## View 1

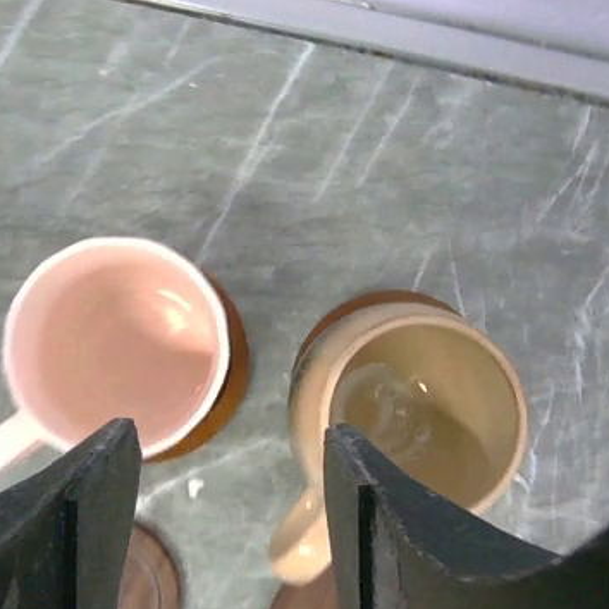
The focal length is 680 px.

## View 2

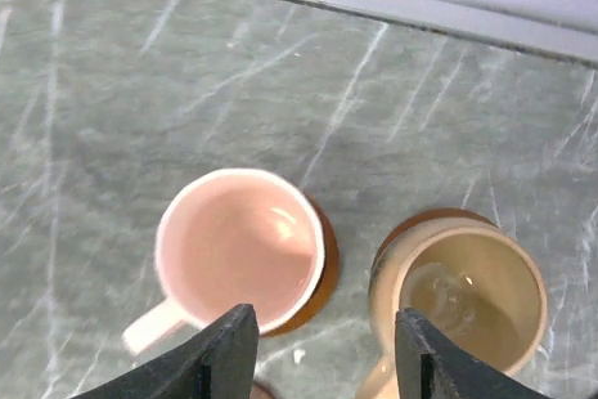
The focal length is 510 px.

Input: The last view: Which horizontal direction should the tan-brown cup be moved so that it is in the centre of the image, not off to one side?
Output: Left.
